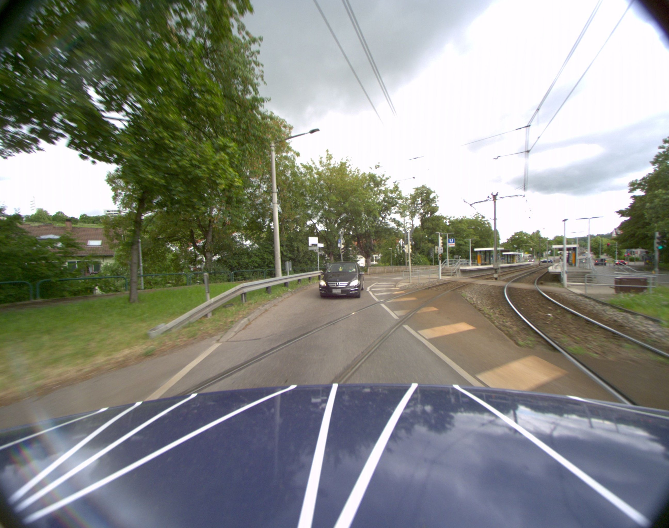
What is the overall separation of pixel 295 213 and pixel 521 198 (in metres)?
19.3

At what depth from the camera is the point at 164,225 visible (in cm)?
1853

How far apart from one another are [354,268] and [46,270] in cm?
1452

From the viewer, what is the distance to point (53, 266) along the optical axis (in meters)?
11.0

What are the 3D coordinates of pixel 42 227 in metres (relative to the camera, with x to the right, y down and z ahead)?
(-35.70, -4.76, 28.59)

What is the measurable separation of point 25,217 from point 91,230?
24.8 meters

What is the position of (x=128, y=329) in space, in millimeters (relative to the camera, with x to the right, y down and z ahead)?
(-4874, 1472, 5520)

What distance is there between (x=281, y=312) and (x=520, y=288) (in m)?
14.3

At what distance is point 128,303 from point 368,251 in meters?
29.2

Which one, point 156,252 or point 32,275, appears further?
point 156,252

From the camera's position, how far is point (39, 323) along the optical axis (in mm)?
5729

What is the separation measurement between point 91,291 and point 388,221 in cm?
3280

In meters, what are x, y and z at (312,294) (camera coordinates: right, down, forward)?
(-1.19, 1.41, 11.75)

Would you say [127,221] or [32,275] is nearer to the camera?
[32,275]

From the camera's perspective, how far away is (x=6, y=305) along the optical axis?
940 cm

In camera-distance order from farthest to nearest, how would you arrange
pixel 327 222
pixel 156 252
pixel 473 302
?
1. pixel 327 222
2. pixel 156 252
3. pixel 473 302

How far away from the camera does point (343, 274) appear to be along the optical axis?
10410mm

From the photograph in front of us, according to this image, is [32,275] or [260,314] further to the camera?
[32,275]

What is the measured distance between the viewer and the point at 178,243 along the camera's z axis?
20.2m

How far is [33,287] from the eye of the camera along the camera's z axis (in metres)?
11.0

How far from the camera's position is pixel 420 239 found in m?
43.6

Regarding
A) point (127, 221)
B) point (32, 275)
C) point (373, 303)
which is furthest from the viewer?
point (127, 221)

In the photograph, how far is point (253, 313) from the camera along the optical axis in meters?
6.98
